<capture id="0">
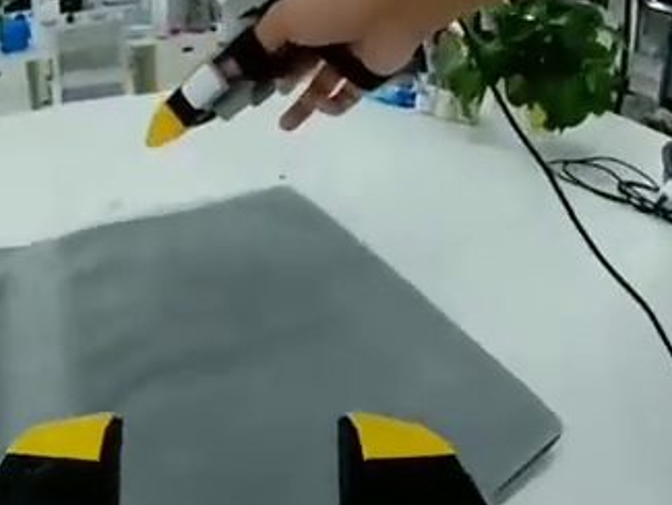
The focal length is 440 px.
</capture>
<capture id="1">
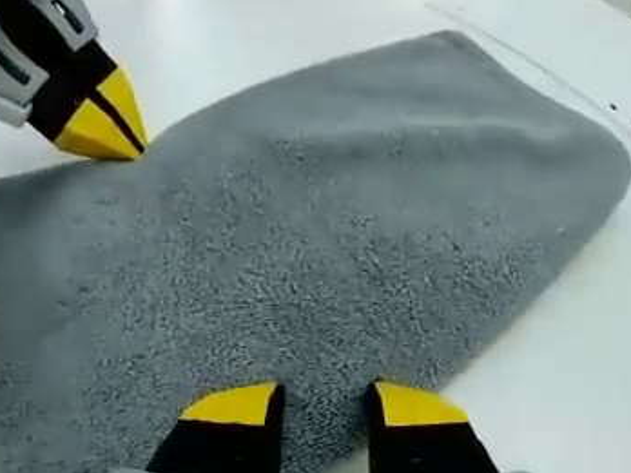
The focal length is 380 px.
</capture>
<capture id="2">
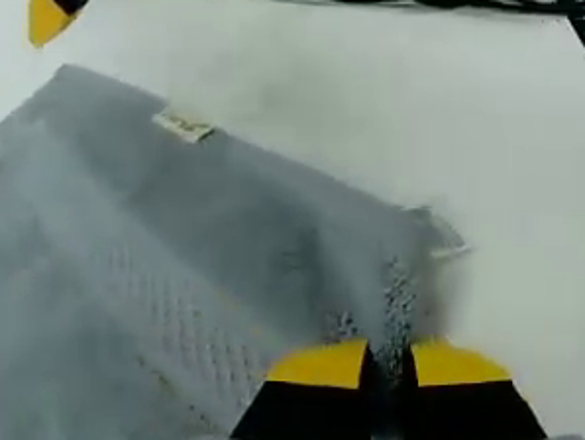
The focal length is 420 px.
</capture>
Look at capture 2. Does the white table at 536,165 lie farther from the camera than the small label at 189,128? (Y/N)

N

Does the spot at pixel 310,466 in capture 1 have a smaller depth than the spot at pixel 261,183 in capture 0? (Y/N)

Y

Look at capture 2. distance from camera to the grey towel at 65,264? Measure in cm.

17.3 cm

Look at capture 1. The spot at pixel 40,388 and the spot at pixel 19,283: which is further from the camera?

the spot at pixel 19,283

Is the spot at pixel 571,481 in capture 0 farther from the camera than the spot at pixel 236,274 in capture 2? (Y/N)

Y

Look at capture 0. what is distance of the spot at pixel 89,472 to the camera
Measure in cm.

7.3 cm

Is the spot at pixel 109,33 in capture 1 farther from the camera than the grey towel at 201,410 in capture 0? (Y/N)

Y

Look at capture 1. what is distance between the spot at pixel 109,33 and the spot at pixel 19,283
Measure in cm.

29.7 cm

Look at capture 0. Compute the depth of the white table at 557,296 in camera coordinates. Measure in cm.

36.1 cm

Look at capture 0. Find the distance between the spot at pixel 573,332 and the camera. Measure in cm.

32.1 cm

